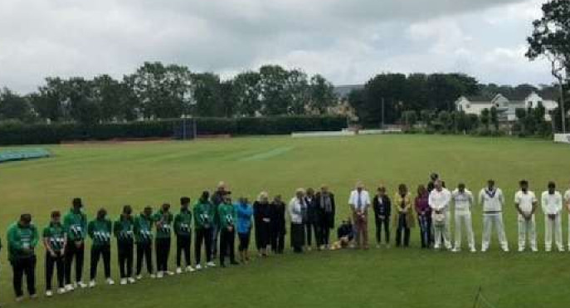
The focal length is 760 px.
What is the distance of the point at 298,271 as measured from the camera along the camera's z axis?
677 inches

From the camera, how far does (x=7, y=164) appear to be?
63.9m

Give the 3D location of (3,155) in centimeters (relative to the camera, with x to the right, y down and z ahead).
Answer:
(-2554, 18, 7045)

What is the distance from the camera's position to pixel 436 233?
1931cm

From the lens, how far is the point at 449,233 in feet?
64.0

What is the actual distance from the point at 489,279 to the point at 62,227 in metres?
9.06

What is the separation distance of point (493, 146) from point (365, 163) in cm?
2118

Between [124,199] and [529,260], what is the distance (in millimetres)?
20413

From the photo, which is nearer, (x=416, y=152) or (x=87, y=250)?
(x=87, y=250)

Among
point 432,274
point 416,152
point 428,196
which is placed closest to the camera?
point 432,274

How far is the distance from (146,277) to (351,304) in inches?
226

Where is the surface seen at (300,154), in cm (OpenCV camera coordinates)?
(130, 0, 6186)

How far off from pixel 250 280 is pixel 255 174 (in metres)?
26.4

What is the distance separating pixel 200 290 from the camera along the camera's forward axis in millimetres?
15713

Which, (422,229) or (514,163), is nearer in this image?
(422,229)

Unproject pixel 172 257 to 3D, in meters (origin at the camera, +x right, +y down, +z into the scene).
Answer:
(-2.97, 2.74, 20.12)

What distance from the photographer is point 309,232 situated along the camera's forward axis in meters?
20.6

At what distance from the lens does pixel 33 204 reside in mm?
33115

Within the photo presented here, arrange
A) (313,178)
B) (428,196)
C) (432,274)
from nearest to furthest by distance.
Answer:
(432,274), (428,196), (313,178)

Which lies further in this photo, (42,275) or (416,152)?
(416,152)

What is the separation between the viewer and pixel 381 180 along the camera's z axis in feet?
120

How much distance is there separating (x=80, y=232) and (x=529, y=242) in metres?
11.0

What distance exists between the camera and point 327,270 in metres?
17.2
